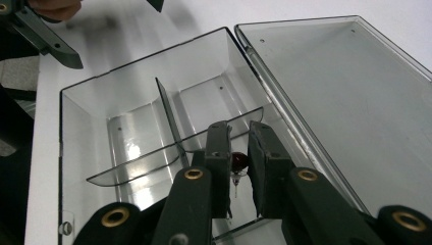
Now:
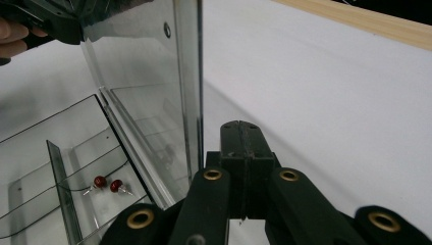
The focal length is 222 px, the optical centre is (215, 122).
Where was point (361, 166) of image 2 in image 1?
out of view
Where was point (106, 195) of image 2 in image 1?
hidden
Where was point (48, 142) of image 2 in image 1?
[157, 80]
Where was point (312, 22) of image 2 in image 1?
out of view
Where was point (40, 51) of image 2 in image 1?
out of view
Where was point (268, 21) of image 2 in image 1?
out of view
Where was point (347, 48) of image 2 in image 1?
out of view
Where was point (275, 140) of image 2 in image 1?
out of view
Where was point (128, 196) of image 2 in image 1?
hidden
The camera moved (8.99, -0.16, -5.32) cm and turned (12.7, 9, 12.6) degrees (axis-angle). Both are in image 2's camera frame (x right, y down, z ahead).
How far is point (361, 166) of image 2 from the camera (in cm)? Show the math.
Same point in image 1: out of view, so can't triangulate
Depth ≈ 17.6 cm
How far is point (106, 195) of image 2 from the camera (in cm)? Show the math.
Same point in image 1: hidden, so can't triangulate
Depth ≈ 19.3 cm
